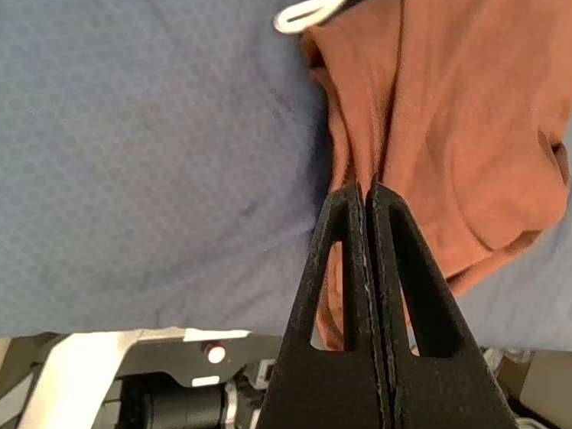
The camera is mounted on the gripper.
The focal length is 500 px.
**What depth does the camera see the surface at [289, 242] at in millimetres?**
331 millimeters

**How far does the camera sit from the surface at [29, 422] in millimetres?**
607 millimeters

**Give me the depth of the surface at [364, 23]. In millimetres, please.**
266 millimeters

